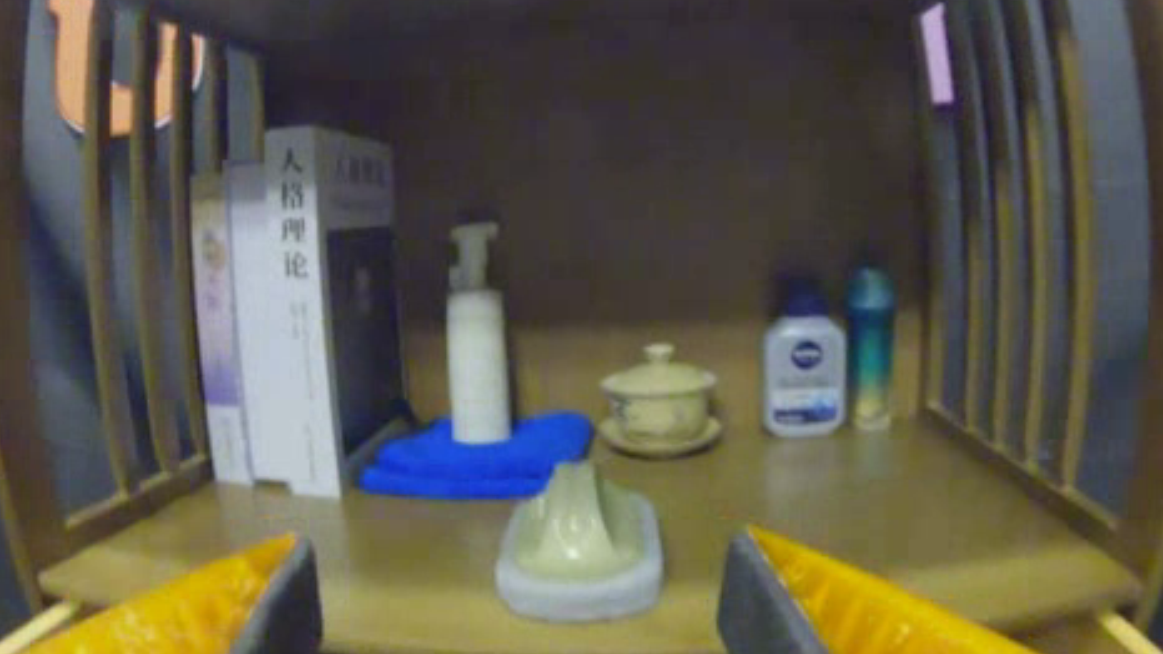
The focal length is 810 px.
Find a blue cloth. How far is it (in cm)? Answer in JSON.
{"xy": [425, 465], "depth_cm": 49.5}
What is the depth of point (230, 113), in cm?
57.5
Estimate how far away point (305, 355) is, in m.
0.488
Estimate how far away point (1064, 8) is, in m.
0.338
